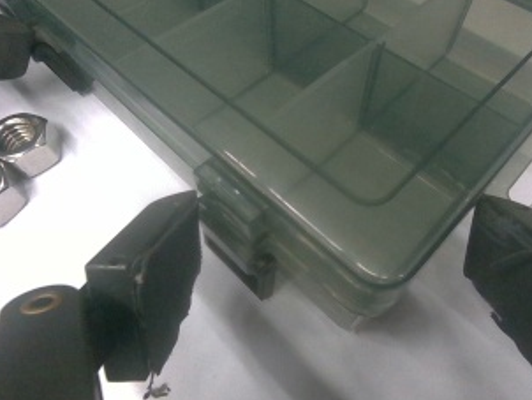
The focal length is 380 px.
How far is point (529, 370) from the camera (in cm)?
10.8
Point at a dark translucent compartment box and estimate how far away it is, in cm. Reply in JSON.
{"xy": [346, 101], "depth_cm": 12.3}
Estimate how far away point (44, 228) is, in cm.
13.0
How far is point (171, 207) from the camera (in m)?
0.083
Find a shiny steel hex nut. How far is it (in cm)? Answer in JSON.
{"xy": [22, 140], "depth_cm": 13.8}
